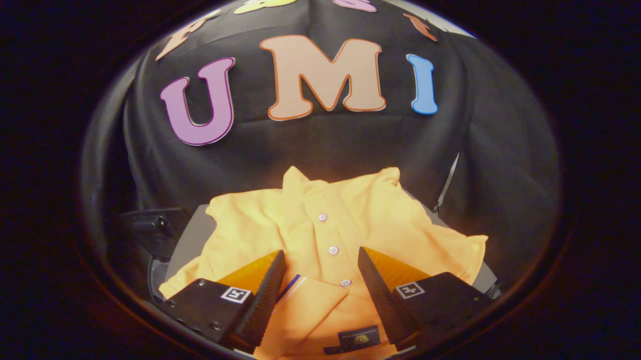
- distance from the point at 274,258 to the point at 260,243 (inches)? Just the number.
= 1.8
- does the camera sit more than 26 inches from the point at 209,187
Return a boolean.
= false
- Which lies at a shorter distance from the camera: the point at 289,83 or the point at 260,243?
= point at 260,243
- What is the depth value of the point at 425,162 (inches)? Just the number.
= 22.7
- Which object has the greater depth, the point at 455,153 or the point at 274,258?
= point at 455,153
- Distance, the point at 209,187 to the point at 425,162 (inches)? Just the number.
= 32.8
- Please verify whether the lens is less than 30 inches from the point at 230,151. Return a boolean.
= true
